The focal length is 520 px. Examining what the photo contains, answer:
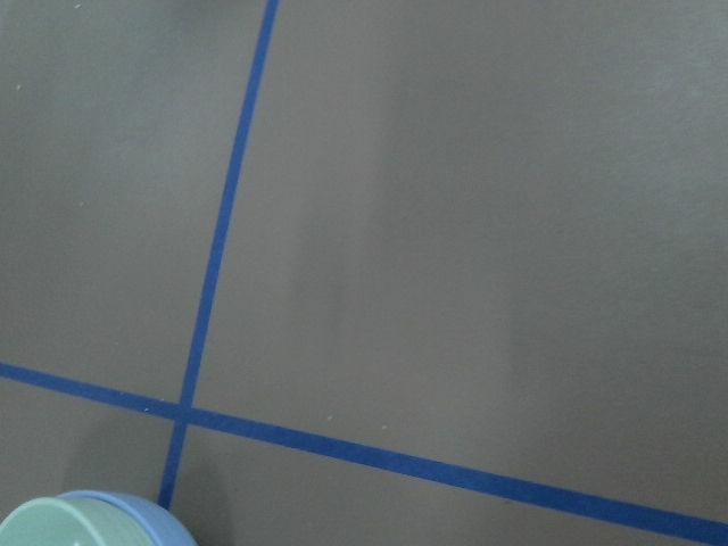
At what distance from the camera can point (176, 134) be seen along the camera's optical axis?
1.241ft

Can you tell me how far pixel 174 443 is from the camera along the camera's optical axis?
0.326m

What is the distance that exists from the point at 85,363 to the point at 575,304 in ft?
1.046

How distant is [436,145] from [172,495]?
10.41 inches

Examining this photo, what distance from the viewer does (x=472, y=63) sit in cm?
31.2

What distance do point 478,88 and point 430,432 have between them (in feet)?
0.647

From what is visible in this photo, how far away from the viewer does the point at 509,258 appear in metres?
0.281

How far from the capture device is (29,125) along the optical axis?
0.438 meters

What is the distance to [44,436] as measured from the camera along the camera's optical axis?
1.190 feet

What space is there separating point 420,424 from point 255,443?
3.94 inches

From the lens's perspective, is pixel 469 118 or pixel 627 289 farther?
pixel 469 118

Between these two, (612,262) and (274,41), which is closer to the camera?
(612,262)

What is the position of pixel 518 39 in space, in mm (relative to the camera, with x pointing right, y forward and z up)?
(90, 305, 135)

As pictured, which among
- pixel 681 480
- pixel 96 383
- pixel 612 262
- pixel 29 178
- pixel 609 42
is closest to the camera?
pixel 681 480

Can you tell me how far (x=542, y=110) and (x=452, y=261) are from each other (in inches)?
3.84

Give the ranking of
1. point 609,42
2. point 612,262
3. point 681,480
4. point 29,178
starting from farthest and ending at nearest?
point 29,178 > point 609,42 > point 612,262 > point 681,480

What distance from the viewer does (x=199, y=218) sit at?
35.6 cm

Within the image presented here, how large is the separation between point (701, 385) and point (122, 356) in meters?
0.338

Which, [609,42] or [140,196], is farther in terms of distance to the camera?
[140,196]

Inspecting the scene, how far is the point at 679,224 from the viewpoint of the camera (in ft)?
0.841

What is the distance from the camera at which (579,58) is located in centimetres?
29.1

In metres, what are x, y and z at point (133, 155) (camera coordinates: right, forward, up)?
(-0.171, 0.389, 0.086)

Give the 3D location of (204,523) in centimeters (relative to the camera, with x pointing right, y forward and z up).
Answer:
(-9.4, 30.8, -14.9)
